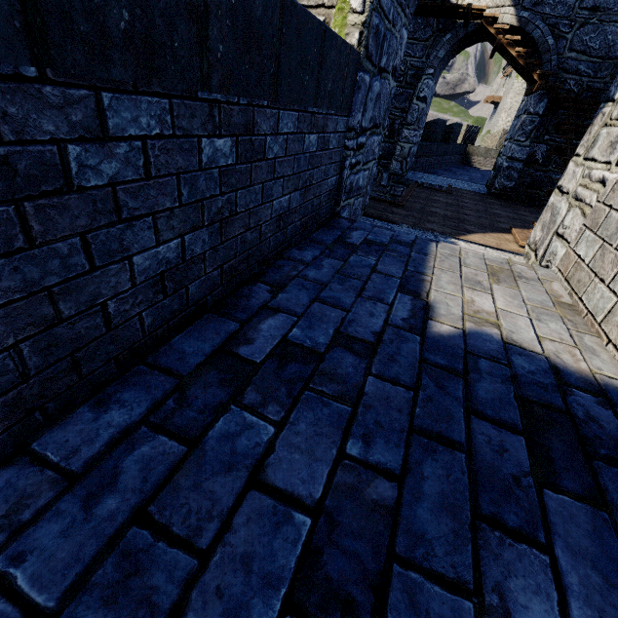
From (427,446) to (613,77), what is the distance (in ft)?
37.9

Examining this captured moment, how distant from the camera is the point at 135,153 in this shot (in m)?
1.22

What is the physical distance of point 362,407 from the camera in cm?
152

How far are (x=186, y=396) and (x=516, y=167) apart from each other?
1142 centimetres

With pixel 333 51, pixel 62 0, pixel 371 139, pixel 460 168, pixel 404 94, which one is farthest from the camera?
pixel 460 168

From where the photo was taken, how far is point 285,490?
3.80 ft

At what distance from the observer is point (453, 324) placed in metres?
2.32

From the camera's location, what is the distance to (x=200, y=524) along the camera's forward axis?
102 centimetres

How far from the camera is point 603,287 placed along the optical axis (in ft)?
8.38

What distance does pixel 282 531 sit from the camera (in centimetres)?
103

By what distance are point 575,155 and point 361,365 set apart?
201 inches

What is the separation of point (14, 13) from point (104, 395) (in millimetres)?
1281

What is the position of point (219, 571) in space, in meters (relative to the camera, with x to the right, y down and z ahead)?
(-0.27, 0.78, 0.93)

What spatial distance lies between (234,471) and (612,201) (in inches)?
150

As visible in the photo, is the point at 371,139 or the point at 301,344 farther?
the point at 371,139

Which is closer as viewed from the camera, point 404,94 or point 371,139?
point 371,139

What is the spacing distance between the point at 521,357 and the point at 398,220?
4.51m

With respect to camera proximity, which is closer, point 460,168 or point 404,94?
point 404,94

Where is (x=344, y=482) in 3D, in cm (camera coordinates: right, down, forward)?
(14, 67, 121)

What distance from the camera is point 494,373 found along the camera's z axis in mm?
1860

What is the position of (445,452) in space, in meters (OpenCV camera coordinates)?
(0.60, 0.63, 1.37)

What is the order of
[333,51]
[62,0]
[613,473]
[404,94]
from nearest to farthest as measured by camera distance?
[62,0], [613,473], [333,51], [404,94]

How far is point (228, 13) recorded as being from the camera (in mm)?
1418
